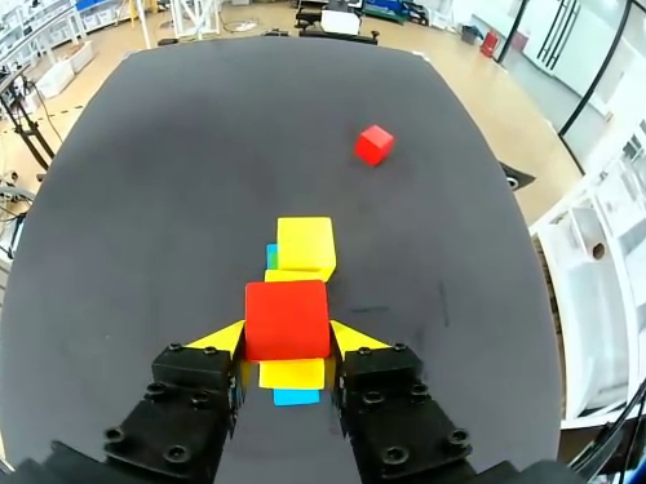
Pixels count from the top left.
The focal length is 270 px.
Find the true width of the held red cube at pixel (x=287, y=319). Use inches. About 1.3 inches.
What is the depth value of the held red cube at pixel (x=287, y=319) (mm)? About 102 millimeters.
